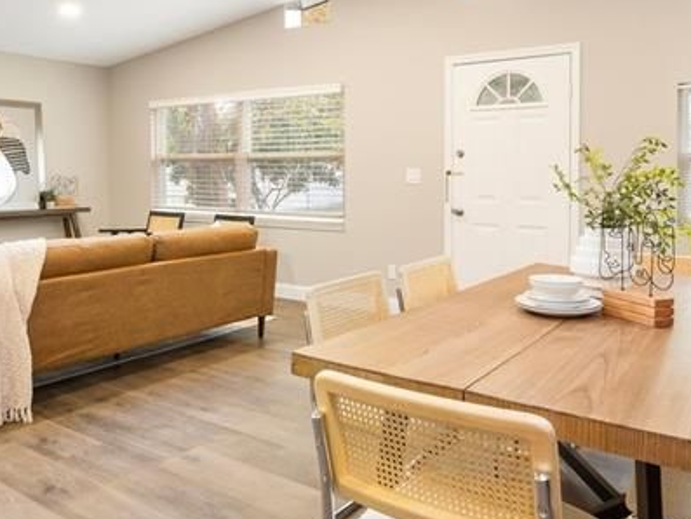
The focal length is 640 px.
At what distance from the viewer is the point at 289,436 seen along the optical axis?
2934 mm

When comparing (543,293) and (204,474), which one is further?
(204,474)

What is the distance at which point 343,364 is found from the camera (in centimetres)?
149

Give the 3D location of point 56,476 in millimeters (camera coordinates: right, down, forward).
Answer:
(-1114, 811, 2602)

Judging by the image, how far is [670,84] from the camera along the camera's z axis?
12.5 feet

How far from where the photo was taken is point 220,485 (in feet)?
8.28

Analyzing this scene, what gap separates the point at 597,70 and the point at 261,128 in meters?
3.08

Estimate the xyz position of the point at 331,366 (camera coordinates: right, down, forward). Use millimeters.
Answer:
(-29, 234, 1519)

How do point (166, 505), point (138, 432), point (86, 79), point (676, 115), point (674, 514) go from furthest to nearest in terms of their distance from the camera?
point (86, 79) → point (676, 115) → point (138, 432) → point (166, 505) → point (674, 514)

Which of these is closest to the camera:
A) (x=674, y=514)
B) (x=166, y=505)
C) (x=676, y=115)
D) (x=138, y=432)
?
(x=674, y=514)

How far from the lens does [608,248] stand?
2.33 meters

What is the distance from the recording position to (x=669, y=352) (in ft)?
5.25

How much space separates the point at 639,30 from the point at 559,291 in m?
2.75

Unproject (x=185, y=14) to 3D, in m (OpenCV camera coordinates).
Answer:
(-1.45, -2.27, 5.61)

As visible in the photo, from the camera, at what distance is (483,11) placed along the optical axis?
448 centimetres

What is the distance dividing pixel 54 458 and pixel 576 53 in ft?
12.4

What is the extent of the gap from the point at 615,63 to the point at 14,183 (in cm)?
566

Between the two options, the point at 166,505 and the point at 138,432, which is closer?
the point at 166,505

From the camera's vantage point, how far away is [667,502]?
58.8 inches

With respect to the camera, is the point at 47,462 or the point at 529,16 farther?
the point at 529,16

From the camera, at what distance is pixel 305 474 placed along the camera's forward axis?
102 inches

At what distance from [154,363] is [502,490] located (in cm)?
332

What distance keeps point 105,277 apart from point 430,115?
2.68m
